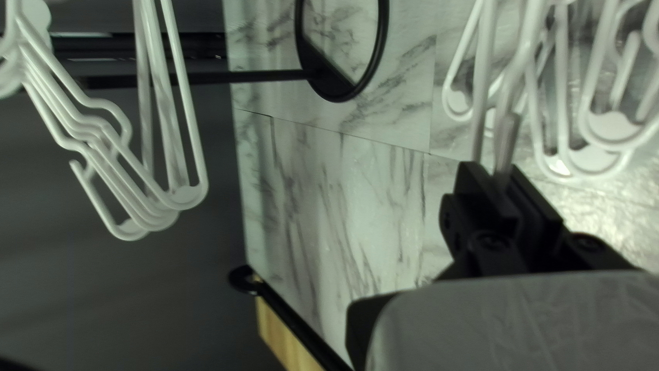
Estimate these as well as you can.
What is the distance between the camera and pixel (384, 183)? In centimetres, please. 39 centimetres.
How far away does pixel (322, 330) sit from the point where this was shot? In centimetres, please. 56 centimetres.
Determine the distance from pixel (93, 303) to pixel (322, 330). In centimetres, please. 48 centimetres.
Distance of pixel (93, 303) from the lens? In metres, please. 0.75 metres.
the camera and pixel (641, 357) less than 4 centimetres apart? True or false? False.
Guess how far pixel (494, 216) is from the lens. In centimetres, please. 13 centimetres.
